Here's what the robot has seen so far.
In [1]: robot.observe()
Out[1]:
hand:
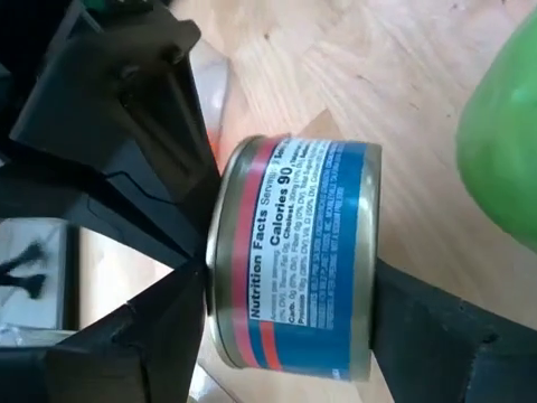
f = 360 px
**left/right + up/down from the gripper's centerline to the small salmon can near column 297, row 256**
Right by 3 millimetres; up by 13 millimetres

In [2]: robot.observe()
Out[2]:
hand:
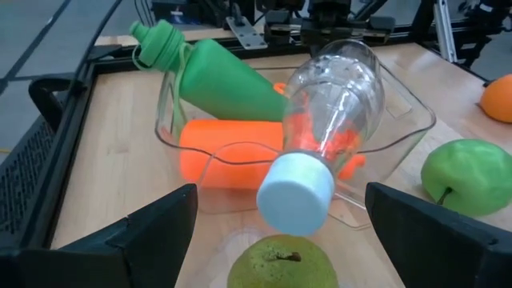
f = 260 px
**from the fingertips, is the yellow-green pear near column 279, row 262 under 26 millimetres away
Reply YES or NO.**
NO

